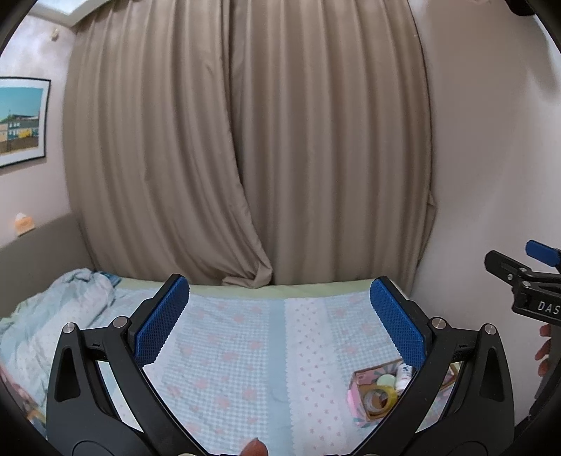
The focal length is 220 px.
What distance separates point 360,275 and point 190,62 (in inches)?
53.10

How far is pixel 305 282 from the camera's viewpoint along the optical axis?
1096 millimetres

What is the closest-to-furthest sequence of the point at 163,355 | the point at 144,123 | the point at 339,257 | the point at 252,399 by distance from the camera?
the point at 252,399 < the point at 163,355 < the point at 144,123 < the point at 339,257

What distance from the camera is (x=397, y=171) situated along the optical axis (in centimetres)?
85.4

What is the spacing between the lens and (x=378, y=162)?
885mm

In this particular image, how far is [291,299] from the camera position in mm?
983

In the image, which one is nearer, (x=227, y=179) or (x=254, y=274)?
(x=227, y=179)

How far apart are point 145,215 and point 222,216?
43.3 centimetres

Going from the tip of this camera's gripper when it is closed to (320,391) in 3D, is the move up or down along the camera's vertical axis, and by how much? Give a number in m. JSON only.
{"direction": "down", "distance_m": 0.529}

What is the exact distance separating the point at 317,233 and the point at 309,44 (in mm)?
888

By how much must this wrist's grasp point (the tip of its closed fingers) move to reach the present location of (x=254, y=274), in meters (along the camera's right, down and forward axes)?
(-0.129, 0.246, 0.938)

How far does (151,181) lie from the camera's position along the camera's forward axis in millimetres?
882

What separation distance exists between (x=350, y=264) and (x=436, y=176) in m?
0.623

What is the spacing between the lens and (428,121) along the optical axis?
749 mm

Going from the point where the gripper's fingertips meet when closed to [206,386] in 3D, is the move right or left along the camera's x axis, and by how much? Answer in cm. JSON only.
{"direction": "left", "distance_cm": 24.9}

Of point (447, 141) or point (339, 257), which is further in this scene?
point (339, 257)

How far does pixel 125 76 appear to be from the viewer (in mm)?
732

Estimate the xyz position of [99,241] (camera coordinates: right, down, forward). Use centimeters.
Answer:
(-114.3, 14.7, 101.3)

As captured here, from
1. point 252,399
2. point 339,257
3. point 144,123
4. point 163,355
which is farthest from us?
point 339,257

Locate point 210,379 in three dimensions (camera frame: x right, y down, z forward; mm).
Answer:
(-241, 558, 571)

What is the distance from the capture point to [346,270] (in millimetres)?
1081

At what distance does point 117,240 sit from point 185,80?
3.061ft

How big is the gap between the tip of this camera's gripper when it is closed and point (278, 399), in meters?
0.660

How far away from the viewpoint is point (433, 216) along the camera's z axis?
857 millimetres

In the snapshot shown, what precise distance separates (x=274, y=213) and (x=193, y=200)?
368 mm

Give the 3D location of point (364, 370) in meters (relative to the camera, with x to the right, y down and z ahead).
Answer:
(0.252, 0.454, 0.490)
